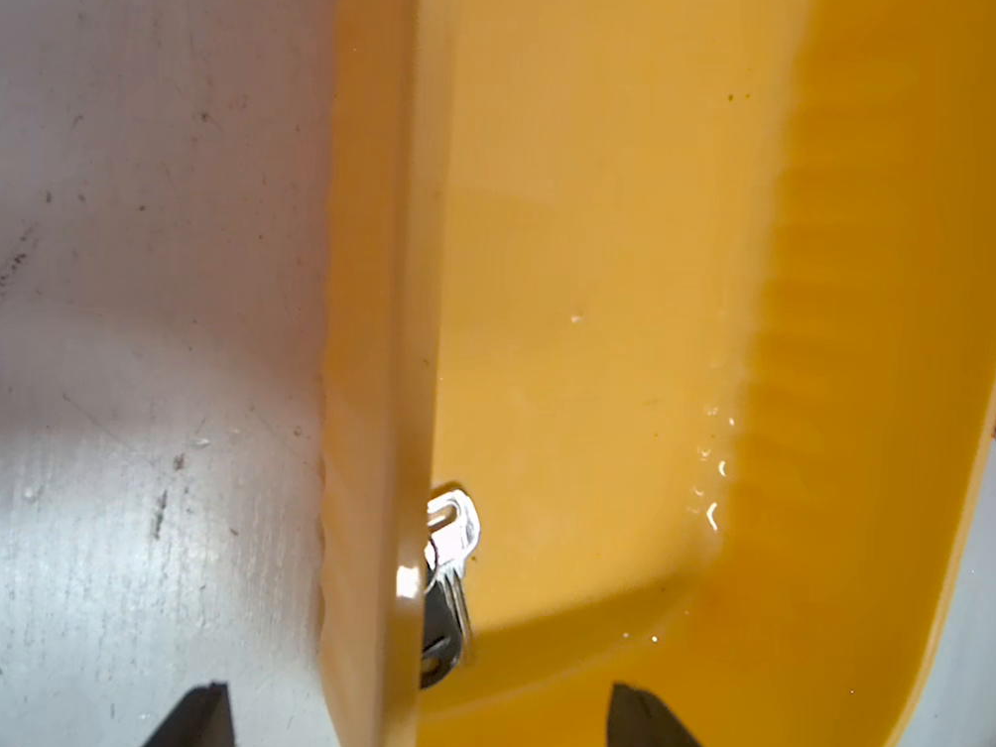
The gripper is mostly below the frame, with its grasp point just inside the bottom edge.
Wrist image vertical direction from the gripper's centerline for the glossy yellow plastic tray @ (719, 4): Up.
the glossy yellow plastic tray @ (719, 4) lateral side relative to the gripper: Right.
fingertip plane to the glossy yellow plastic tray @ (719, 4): 0.13m.
